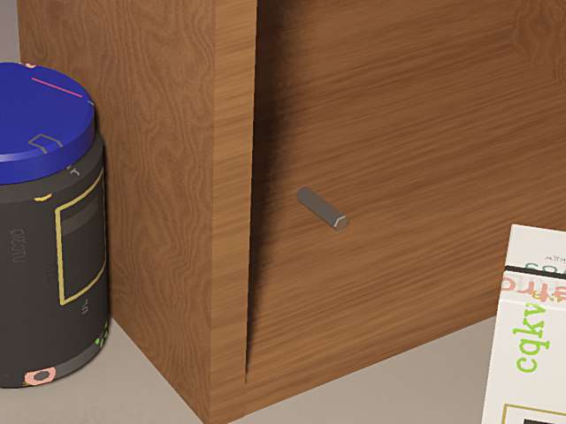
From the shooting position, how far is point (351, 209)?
0.833 m

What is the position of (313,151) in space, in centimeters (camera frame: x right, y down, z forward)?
(1.6, -3.2, 87.6)

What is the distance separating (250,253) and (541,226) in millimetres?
148

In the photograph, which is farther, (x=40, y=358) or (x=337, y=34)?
(x=337, y=34)

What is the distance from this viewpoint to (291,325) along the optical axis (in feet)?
2.479

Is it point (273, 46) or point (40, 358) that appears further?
point (273, 46)

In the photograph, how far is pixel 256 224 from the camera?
32.25 inches

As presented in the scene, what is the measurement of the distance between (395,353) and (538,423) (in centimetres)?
7.9

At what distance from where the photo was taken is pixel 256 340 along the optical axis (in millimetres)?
746

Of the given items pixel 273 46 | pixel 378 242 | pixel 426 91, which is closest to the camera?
pixel 378 242

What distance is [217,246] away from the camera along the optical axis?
2.184ft

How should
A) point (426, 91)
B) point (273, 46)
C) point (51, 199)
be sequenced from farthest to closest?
point (426, 91) → point (273, 46) → point (51, 199)

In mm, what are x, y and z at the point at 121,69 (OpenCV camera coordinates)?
(-67, -60, 690)

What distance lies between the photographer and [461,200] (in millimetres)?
844

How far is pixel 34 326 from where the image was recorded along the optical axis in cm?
71.4

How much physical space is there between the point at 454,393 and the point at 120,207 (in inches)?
6.79

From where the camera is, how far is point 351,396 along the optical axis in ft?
2.440

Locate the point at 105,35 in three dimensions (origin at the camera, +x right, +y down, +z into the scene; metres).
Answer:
(-0.075, -0.074, 0.694)

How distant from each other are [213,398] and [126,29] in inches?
6.43

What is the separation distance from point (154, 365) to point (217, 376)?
2.27 inches

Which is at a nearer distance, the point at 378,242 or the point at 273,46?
the point at 378,242

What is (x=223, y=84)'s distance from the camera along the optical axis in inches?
24.52

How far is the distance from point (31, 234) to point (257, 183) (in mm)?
188
